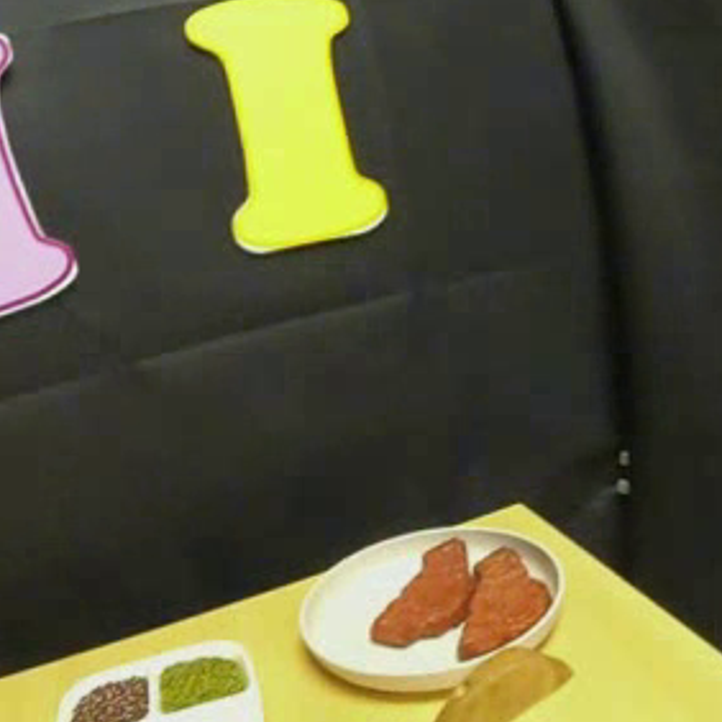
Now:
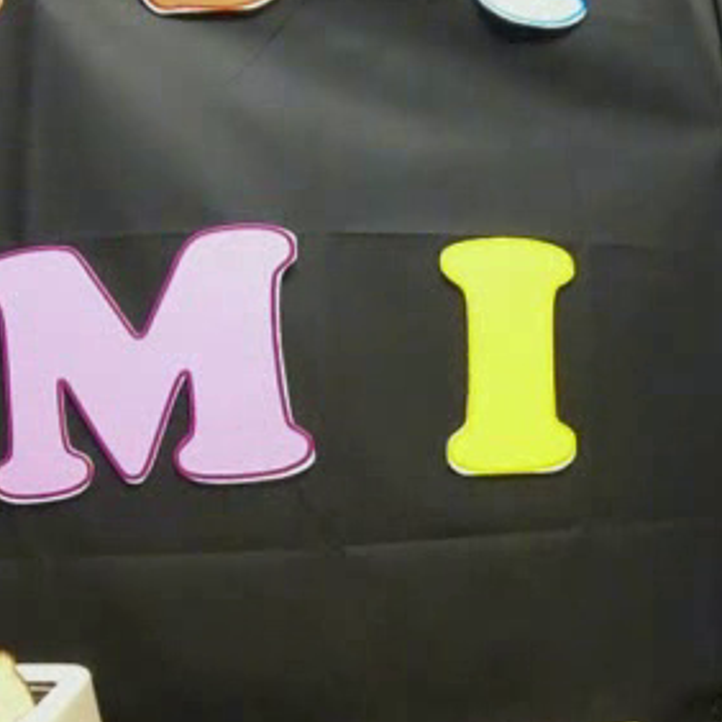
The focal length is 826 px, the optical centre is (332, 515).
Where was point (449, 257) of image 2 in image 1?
[196, 24]
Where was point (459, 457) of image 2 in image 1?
[248, 234]
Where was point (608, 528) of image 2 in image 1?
[440, 286]
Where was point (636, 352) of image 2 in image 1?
[436, 91]
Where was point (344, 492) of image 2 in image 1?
[120, 300]
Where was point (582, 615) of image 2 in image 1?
[429, 397]
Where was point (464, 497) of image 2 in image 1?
[264, 278]
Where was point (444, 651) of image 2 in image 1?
[279, 465]
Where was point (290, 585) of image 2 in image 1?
[80, 424]
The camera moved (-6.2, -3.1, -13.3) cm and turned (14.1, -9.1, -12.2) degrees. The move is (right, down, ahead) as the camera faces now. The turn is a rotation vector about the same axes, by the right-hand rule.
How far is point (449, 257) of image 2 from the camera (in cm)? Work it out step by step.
In image 1: (196, 24)
Lens distortion: too large to triangulate
Estimated depth ~ 90.9 cm
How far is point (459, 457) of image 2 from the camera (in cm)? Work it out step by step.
In image 1: (248, 234)
Lens distortion: too large to triangulate
Estimated depth ~ 93.7 cm
